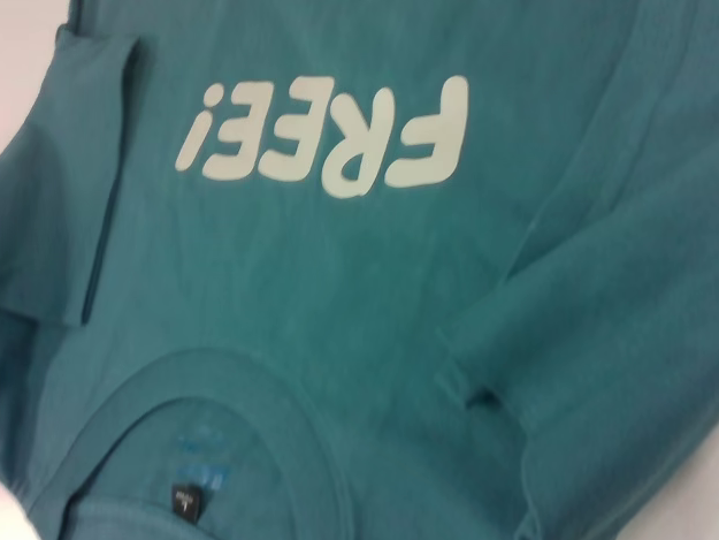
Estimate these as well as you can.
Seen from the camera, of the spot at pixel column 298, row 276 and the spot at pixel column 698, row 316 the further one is the spot at pixel column 298, row 276.
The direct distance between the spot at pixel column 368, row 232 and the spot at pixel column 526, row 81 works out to 8.7 cm.
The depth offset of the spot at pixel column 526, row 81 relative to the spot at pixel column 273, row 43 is -9.6 cm.
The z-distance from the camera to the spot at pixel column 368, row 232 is 29.8 cm.
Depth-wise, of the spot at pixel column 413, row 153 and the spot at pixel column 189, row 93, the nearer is the spot at pixel column 413, row 153.
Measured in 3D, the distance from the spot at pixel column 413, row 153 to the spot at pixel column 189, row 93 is 16.6 cm.
